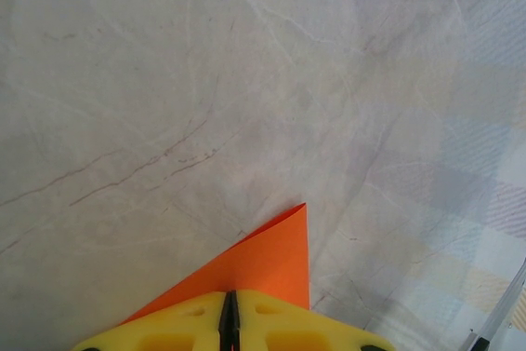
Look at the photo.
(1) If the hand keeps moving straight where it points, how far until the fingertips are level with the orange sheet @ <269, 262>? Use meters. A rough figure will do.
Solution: 0.01 m
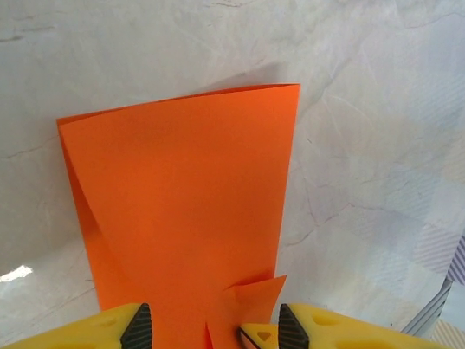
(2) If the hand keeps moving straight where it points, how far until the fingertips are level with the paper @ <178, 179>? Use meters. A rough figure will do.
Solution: 0.05 m
